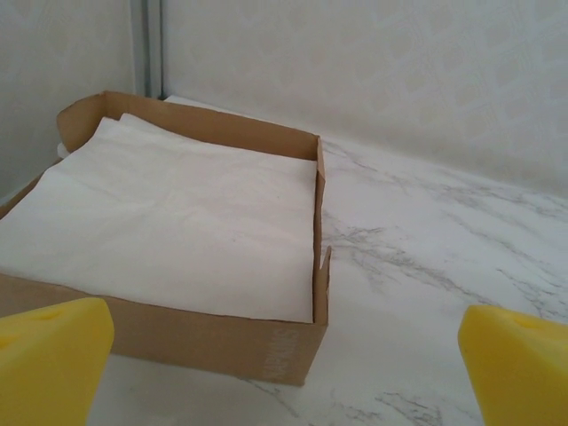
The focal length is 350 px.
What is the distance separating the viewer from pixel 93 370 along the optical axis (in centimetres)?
8.7

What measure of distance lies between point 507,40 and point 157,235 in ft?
1.386

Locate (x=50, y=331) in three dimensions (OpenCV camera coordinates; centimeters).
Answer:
(-4.9, 2.5, 7.2)

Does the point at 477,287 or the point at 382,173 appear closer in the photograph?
the point at 477,287

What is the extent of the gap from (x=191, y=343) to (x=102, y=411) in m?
0.052

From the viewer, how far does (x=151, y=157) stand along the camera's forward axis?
0.922ft

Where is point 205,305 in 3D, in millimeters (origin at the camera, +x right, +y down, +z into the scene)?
(-41, 50, 185)

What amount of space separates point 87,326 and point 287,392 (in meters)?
0.137

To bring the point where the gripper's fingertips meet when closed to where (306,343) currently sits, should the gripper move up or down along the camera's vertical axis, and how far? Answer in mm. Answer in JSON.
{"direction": "down", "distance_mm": 33}

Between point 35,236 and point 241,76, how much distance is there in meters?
0.352

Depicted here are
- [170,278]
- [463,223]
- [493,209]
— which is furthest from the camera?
[493,209]

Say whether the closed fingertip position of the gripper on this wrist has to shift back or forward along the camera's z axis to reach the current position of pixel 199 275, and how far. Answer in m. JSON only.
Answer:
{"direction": "forward", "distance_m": 0.105}

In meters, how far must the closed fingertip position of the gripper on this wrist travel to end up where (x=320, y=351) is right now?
0.133

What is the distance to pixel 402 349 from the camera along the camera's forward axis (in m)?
0.225

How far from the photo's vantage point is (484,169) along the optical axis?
47.4 centimetres

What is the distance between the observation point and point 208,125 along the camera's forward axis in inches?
12.75

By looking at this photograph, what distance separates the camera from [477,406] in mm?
203

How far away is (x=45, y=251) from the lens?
0.194m

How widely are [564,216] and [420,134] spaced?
7.69 inches

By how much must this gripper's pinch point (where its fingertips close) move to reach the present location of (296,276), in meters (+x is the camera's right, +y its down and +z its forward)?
(0.008, 0.010, 0.120)

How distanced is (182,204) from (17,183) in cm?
19.6

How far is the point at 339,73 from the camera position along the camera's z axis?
0.446 m

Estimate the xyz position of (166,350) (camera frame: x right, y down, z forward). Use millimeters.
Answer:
(-60, 71, 177)

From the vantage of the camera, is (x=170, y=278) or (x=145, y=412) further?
(x=170, y=278)

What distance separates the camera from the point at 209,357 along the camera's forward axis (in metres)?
0.178

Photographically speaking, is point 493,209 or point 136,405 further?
point 493,209

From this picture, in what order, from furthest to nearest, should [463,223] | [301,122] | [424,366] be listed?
[301,122] > [463,223] > [424,366]
